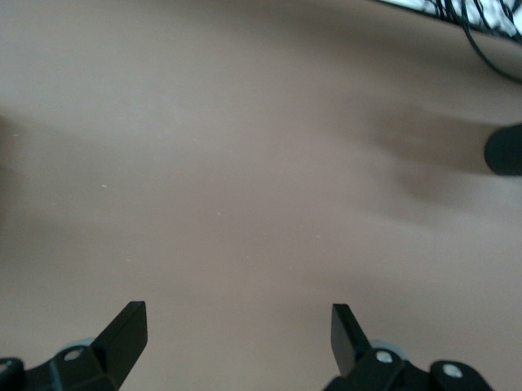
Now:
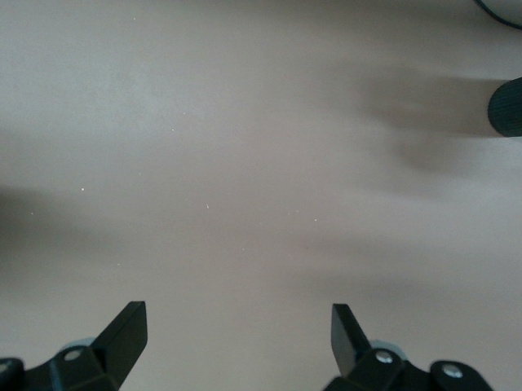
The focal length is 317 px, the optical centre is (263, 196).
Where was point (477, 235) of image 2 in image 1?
[468, 266]
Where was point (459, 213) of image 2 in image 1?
[453, 242]
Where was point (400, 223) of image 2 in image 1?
[397, 247]
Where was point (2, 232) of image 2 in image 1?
[22, 219]
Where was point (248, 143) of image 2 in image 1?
[262, 159]
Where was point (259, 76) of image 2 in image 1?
[279, 100]
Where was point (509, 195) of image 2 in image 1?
[500, 231]
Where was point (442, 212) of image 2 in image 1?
[437, 240]
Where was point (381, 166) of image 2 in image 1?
[383, 192]
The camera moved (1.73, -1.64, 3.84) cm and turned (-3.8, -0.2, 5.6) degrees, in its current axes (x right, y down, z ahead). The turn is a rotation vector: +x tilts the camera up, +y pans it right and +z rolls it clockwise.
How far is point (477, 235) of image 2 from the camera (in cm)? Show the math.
Same point in image 1: (468, 266)
Lens distortion: small
Corrected for the turn = (468, 266) rotated by (3.8, 0.2, -5.6) degrees = (472, 224)
Parallax in y = 224 − 235 = -11 px
Pixels from centre = 224 − 196 = 28 px
Depth = (focal length × move down − pixels from centre × move ahead) / parallax = (317 × (-1.64) − 28 × 3.84) / (-11) = (-519.88 − 107.52) / (-11) = -627.4 / (-11) = 57.0 cm
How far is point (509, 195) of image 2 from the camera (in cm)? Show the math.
Same point in image 1: (500, 231)
Lens distortion: small
Corrected for the turn = (500, 231) rotated by (3.8, 0.2, -5.6) degrees = (502, 187)
Parallax in y = 187 − 195 = -8 px, too small to triangulate
Depth ≈ 55.7 cm
